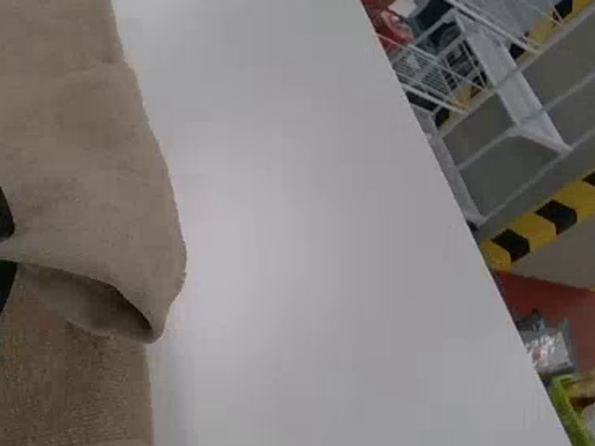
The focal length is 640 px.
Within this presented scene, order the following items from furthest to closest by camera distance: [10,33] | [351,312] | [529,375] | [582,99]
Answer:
[582,99] > [529,375] > [351,312] > [10,33]

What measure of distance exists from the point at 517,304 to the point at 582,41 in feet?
3.09

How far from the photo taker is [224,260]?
1.303ft

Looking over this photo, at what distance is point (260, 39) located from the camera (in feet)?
1.95

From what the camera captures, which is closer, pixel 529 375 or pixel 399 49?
pixel 529 375

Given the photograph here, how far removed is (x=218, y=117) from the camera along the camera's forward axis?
1.582 ft

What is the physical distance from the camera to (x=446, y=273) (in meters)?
0.55

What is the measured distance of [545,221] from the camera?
2314mm

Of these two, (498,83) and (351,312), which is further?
(498,83)

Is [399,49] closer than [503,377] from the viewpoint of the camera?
No

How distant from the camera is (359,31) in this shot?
73.7 centimetres

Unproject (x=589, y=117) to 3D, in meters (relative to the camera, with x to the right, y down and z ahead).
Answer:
(0.957, -0.347, 2.232)

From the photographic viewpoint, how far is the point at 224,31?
0.56m

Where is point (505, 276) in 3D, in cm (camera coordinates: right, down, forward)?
(77.2, 20.4, 248.8)

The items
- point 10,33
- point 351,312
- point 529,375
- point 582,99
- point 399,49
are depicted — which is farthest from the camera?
point 582,99

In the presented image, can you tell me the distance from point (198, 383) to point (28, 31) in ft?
0.75

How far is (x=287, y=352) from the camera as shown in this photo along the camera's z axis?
383 millimetres

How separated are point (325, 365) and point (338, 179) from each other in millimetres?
186

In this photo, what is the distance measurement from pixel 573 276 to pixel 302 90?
94.82 inches

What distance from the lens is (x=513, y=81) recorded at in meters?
2.19

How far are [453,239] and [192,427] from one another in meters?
0.35

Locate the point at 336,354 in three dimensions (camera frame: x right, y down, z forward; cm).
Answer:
(2.4, 8.4, 40.9)

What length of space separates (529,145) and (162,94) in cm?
213.0
